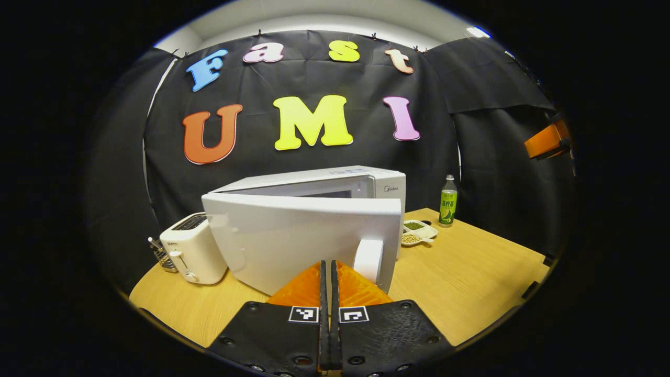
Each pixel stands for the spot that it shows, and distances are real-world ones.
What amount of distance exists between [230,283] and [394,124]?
93.9 centimetres

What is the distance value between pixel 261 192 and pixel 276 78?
0.708m

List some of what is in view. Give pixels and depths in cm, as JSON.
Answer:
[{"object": "microwave door", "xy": [293, 238], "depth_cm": 16.3}]

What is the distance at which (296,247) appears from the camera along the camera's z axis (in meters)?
0.166

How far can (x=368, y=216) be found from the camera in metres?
0.135

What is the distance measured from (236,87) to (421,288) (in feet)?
3.388

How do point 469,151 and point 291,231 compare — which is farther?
point 469,151

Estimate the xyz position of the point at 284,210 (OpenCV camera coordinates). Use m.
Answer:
(-0.047, 0.022, 0.156)

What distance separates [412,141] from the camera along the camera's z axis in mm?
757

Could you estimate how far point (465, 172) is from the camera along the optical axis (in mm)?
738

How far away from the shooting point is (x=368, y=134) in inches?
28.71

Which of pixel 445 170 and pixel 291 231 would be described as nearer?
pixel 291 231

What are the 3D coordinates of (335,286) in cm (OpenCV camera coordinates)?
(0.2, 7.5, 9.8)

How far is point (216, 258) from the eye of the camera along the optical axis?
0.298m

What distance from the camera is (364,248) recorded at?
13.1 centimetres

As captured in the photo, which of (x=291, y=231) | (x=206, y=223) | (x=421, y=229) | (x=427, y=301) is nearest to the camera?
(x=291, y=231)

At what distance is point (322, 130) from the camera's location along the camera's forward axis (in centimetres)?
69.6

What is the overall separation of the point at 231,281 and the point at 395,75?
4.060ft
